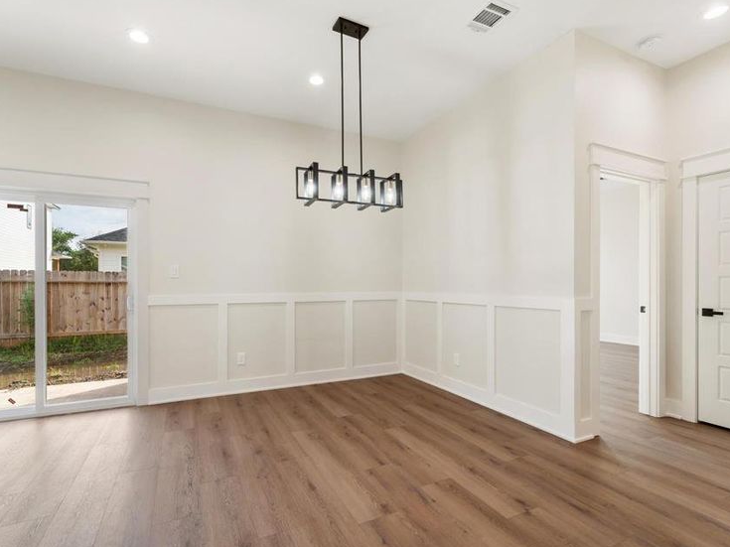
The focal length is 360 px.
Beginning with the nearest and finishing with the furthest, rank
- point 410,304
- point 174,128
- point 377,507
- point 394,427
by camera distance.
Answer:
1. point 377,507
2. point 394,427
3. point 174,128
4. point 410,304

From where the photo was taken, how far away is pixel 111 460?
2436mm

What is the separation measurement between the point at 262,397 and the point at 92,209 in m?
2.57

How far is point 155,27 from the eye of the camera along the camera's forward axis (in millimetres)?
2678

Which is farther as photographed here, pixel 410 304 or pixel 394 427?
pixel 410 304

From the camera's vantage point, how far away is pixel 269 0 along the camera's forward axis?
2.48 meters

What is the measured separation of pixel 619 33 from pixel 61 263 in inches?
206

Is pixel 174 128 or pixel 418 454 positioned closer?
pixel 418 454

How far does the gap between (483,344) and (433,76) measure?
2.66 metres

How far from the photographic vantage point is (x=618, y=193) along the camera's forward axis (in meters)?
7.61

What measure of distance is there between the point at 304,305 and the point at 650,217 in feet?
11.7

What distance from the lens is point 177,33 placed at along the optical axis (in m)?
2.75

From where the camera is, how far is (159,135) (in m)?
3.67

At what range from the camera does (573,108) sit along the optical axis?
289cm

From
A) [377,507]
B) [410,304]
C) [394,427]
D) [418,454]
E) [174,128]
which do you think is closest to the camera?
[377,507]

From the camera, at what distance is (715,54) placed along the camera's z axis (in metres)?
3.17

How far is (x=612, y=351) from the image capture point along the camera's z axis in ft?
21.1

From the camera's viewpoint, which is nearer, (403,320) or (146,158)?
(146,158)

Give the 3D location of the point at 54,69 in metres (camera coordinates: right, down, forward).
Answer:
(-2.82, -1.84, 3.17)

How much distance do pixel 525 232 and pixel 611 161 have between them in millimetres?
835

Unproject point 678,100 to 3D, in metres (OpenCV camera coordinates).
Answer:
(2.78, -1.53, 3.39)

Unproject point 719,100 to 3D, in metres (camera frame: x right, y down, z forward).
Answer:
(2.91, -1.42, 3.15)

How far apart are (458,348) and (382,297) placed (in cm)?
126
